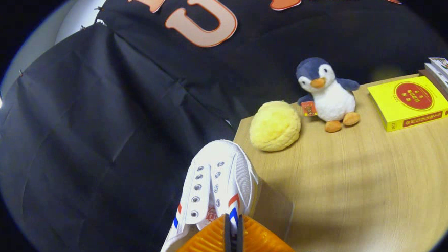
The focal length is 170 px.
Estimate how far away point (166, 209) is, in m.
0.770
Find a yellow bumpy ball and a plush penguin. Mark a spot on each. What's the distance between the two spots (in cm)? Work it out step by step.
Yellow bumpy ball: at (276, 121), depth ≈ 43.2 cm
Plush penguin: at (328, 89), depth ≈ 35.1 cm
Gap in the image plane ≈ 15.3 cm
Depth gap = 43.2 - 35.1 = 8.1 cm
Straight-line distance = √(gap in the image plane² + depth gap²) = √(15.3² + 8.1²) = 17.3 cm
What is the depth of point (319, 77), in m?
0.327
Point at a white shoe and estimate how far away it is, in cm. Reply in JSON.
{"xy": [219, 190], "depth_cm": 15.9}
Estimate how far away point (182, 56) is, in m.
0.744
